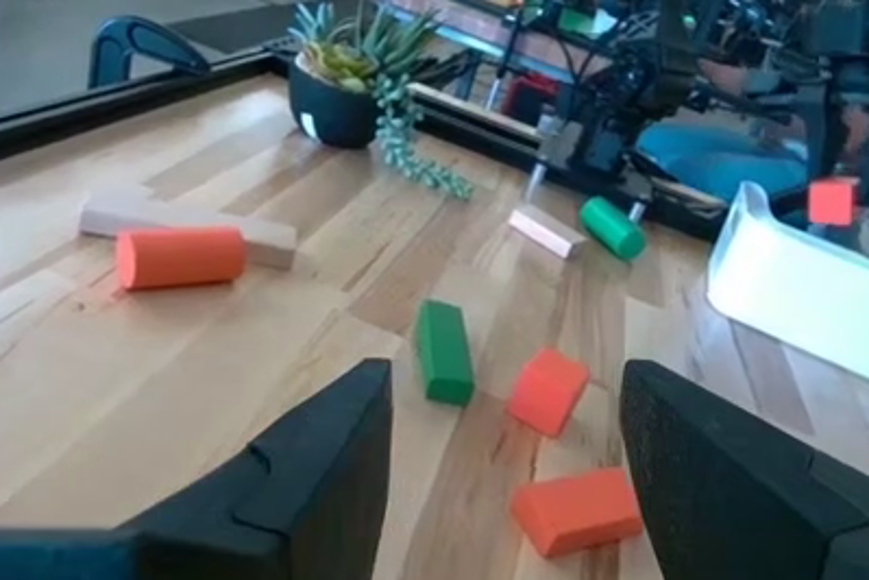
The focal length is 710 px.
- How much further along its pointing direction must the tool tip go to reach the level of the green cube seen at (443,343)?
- 10 inches.
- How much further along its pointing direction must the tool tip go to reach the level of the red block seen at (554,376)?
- 9 inches.
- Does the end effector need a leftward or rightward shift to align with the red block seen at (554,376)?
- Right.
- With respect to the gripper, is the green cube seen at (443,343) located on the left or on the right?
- Left.
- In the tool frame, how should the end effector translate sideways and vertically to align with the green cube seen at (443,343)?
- 1 inch to the left, 5 inches down.
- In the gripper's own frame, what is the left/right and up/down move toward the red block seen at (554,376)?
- It's 2 inches right and 5 inches down.
